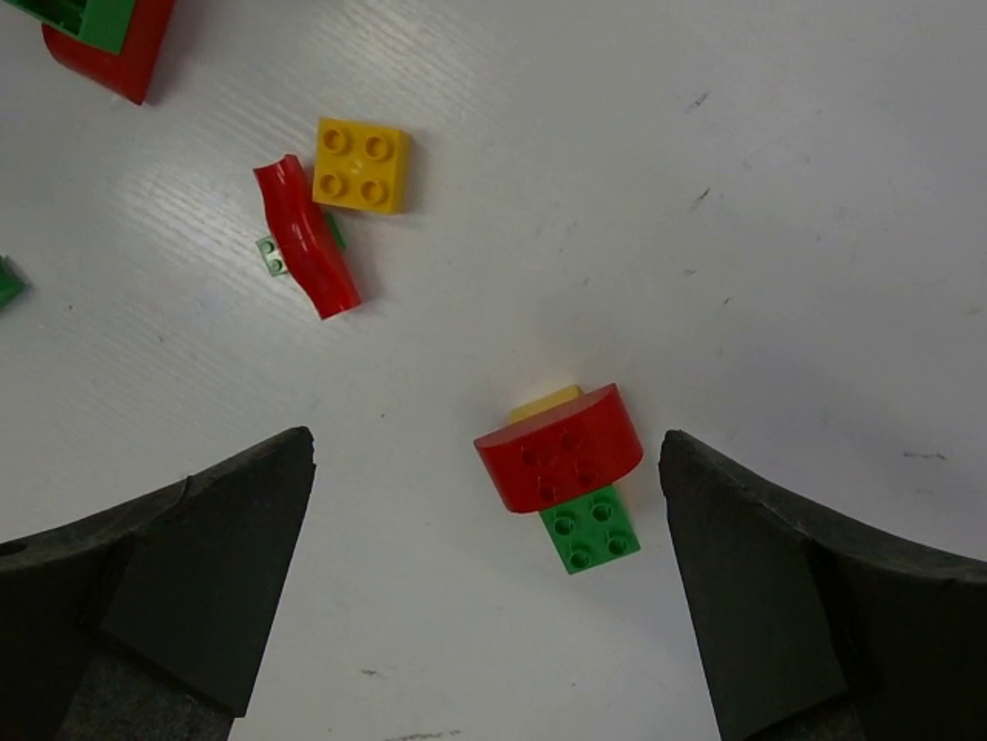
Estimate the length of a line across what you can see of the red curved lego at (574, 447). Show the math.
Physical size ≈ 5.9 cm
Edge pixels: (494, 481), (631, 425)
Apparent size = √((631 − 494)² + (481 − 425)²) = 148 px
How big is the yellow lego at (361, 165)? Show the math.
Physical size ≈ 3.3 cm
Edge pixels: (316, 161), (405, 170)
Apparent size = √((405 − 316)² + (170 − 161)²) = 89 px
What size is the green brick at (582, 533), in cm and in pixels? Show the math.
Physical size ≈ 3.2 cm
Edge pixels: (554, 544), (628, 516)
Apparent size = √((628 − 554)² + (544 − 516)²) = 79 px
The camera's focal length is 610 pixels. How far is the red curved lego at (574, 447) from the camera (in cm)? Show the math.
Depth = focal length × physical size / apparent size = 610 × 5.9 / 148 = 24.3 cm
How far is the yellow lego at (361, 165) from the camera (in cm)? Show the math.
Depth = focal length × physical size / apparent size = 610 × 3.3 / 89 = 22.6 cm
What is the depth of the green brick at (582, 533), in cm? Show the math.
Depth = focal length × physical size / apparent size = 610 × 3.2 / 79 = 24.7 cm
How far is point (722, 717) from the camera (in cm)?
10.8
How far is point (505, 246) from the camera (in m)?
0.250
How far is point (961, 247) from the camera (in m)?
0.239
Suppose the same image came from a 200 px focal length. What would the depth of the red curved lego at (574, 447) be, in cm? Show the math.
Depth = focal length × physical size / apparent size = 200 × 5.9 / 148 = 8.0 cm
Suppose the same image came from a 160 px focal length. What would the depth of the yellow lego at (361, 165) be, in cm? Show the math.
Depth = focal length × physical size / apparent size = 160 × 3.3 / 89 = 5.9 cm
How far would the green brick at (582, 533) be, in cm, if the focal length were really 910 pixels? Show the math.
Depth = focal length × physical size / apparent size = 910 × 3.2 / 79 = 36.9 cm
